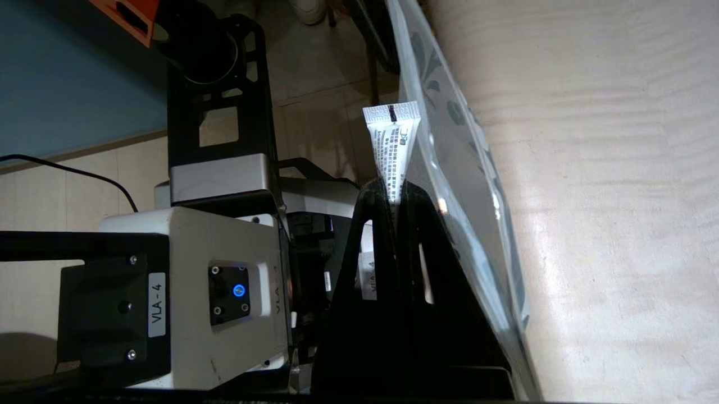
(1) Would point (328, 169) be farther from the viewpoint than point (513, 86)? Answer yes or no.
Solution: yes
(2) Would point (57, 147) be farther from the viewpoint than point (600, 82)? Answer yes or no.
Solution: yes
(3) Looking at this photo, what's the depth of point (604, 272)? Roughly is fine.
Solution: Close to 242 millimetres.
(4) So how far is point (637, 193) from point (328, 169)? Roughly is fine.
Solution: Around 930 millimetres.
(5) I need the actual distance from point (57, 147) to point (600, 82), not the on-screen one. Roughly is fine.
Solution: Around 1547 millimetres.
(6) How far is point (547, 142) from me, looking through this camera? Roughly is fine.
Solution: About 265 millimetres from the camera.
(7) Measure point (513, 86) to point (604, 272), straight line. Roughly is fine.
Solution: ~149 millimetres
